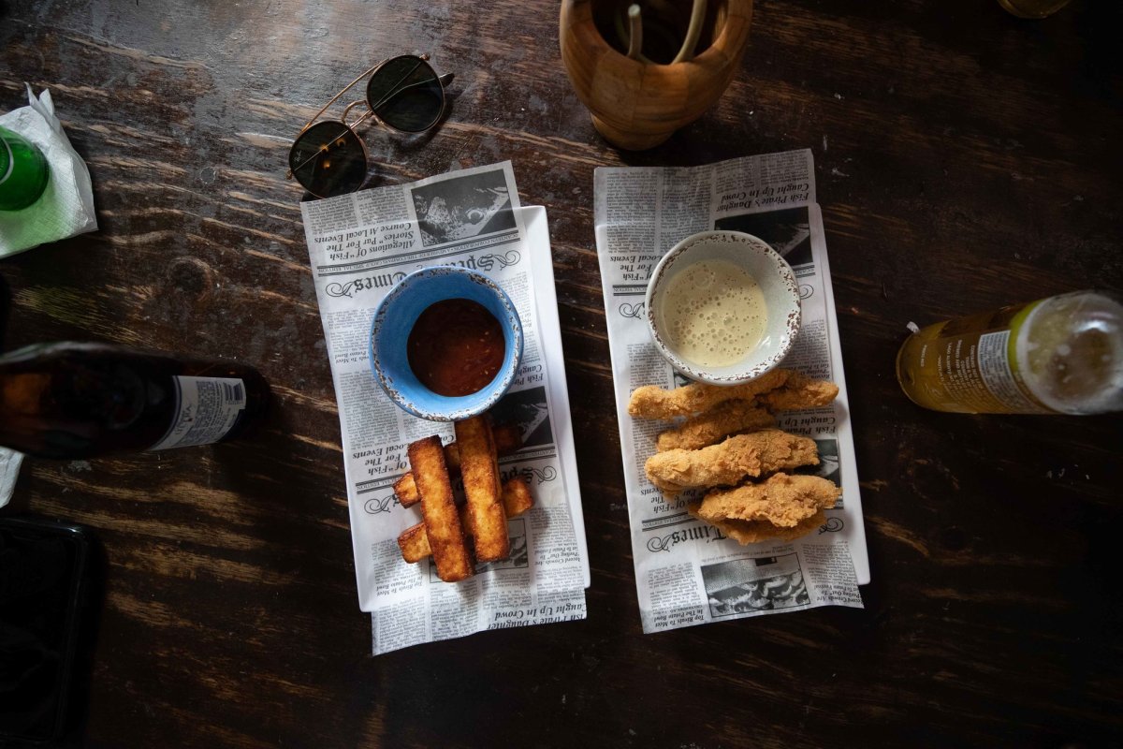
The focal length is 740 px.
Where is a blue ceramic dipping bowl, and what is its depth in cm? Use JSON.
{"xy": [403, 322], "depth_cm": 51.9}
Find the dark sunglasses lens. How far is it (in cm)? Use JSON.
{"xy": [405, 95], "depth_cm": 55.4}
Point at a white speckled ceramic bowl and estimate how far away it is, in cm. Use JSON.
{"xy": [764, 276], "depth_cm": 51.5}
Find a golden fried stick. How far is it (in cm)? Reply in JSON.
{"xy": [731, 461], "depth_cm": 51.6}
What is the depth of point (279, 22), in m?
0.568
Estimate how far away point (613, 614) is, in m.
0.550
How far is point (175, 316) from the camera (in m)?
0.568
